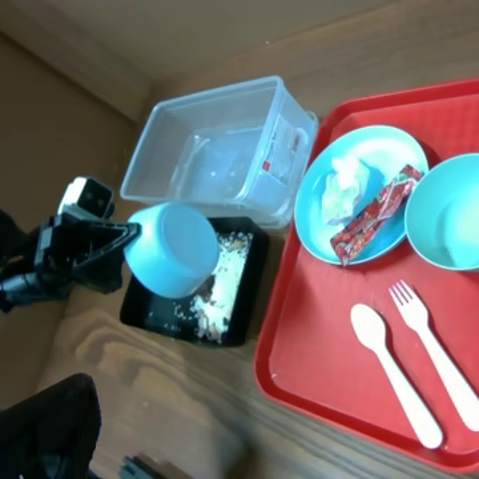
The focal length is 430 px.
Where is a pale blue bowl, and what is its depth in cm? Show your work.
Position in the image: (470, 206)
Edge pixels: (469, 155), (469, 269)
Apparent size = 269 − 155 = 114 px
Physical size ≈ 11.4 cm
Distance from the camera = focal length × physical size / apparent size = 430 × 11.4 / 114 = 43.0 cm
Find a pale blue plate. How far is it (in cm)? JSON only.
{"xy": [383, 145], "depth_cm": 54.5}
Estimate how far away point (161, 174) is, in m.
0.77
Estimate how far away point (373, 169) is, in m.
0.54
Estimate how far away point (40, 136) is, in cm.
89.8
